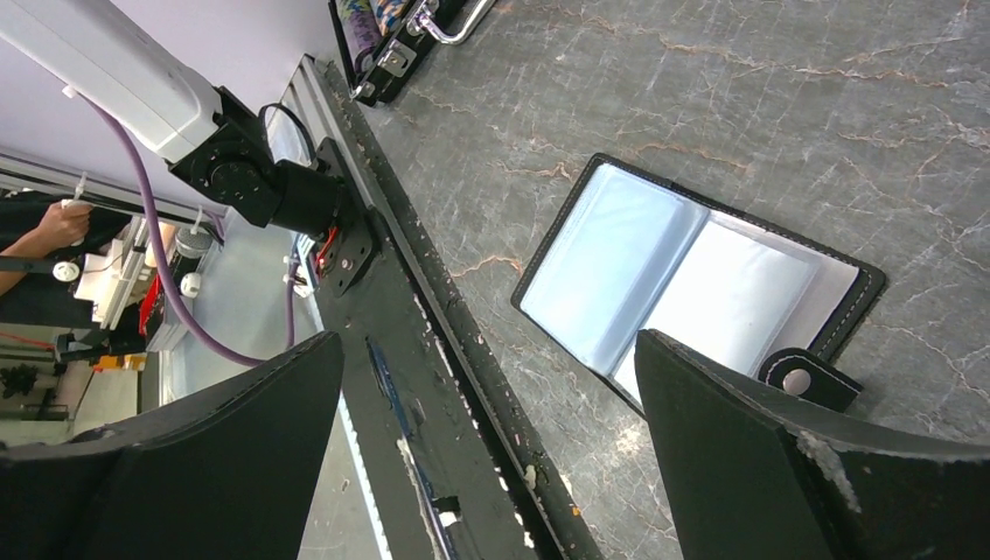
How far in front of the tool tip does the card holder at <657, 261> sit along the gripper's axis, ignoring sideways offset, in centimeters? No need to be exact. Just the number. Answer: 8
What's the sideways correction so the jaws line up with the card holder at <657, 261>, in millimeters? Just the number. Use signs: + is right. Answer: +81
